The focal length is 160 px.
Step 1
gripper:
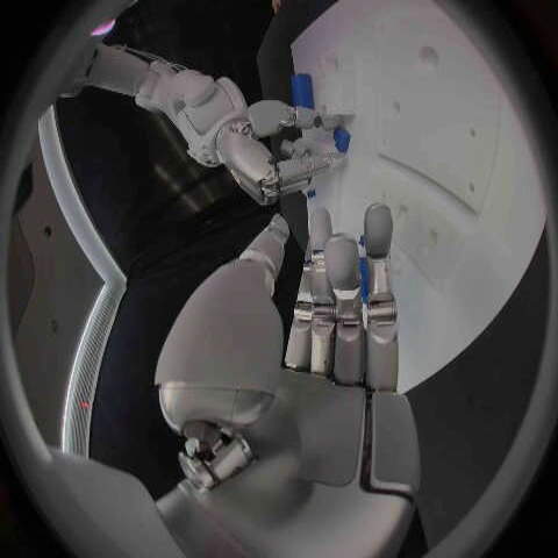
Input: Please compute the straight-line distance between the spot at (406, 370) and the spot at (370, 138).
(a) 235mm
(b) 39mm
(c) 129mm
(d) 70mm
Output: a
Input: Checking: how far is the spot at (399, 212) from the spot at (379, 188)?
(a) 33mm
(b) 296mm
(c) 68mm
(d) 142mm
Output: a
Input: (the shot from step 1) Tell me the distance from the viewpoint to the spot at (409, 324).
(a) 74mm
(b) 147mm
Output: b
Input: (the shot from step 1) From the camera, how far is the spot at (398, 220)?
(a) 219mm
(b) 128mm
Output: b
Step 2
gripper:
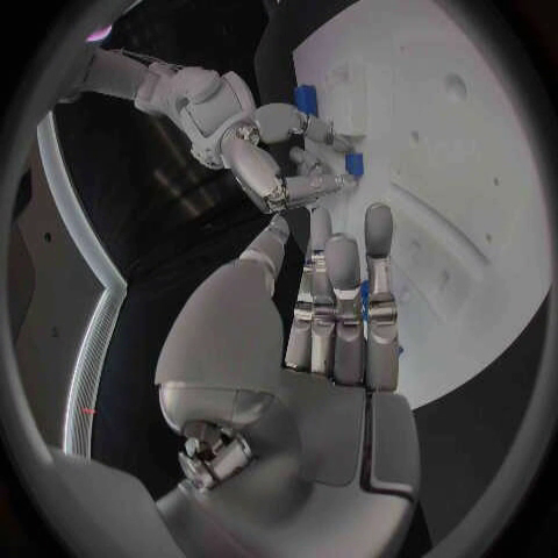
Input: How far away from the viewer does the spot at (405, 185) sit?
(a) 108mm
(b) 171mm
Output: a
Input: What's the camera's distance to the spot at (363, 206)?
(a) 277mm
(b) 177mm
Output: b
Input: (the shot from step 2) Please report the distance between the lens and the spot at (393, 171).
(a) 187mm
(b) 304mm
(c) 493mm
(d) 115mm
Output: d
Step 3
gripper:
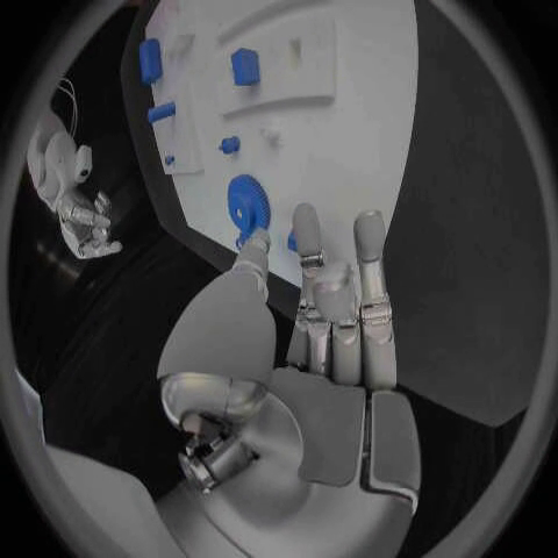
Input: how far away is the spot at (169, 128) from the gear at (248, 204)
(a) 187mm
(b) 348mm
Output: a
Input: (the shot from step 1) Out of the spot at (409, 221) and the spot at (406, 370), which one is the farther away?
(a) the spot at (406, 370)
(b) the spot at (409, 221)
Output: a
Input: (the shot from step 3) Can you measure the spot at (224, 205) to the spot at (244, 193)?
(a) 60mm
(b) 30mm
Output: a
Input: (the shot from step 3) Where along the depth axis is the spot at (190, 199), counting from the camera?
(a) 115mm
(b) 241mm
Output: b
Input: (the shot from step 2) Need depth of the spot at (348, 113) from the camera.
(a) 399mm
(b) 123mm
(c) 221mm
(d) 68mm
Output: b
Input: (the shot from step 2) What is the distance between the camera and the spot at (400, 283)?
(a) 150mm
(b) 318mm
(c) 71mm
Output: a
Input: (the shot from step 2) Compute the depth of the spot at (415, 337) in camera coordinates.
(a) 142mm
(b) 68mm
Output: a
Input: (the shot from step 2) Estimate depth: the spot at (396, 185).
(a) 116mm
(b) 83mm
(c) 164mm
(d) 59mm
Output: a
